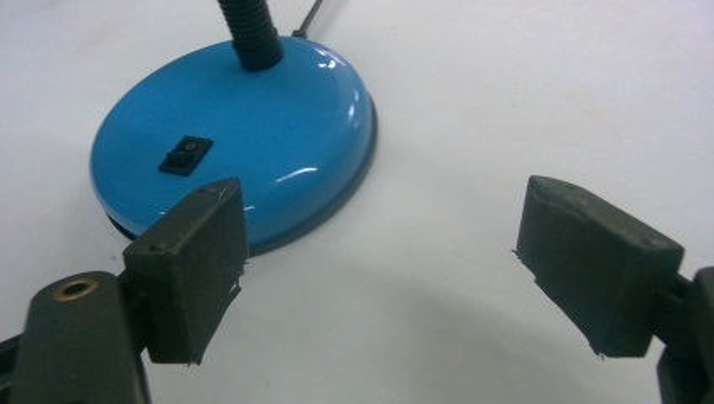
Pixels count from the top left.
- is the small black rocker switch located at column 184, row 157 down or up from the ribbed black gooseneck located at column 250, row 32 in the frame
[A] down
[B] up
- A
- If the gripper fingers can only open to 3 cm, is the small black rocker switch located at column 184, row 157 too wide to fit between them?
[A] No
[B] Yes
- A
